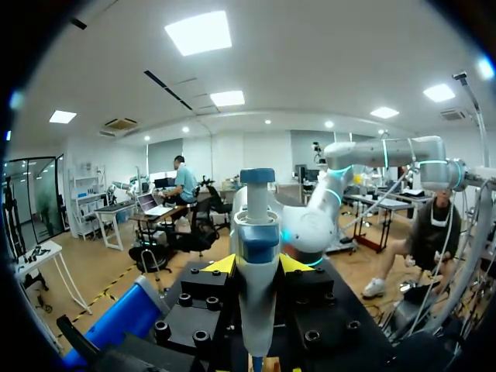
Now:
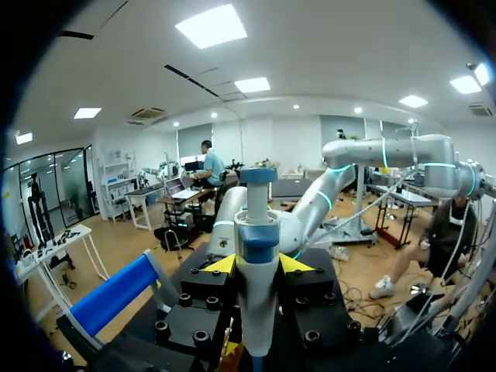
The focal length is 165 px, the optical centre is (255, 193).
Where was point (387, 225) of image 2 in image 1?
[364, 232]
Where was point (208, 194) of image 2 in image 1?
[180, 212]
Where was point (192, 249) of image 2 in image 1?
[169, 270]
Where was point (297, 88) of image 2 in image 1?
[271, 103]
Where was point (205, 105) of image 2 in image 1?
[178, 118]
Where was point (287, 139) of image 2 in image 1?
[257, 155]
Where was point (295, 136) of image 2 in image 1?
[266, 152]
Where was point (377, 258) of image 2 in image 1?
[360, 263]
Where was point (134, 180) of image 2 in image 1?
[104, 196]
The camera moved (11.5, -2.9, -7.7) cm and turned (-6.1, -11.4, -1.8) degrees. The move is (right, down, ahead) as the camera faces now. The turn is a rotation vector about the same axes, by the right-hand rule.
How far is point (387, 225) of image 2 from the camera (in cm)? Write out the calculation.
Match in image 1: (364, 232)
Lens distortion: too large to triangulate
Depth by eye ≈ 228.6 cm
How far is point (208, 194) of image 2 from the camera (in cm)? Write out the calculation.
Match in image 1: (180, 212)
Lens distortion: too large to triangulate
Depth by eye ≈ 271.9 cm
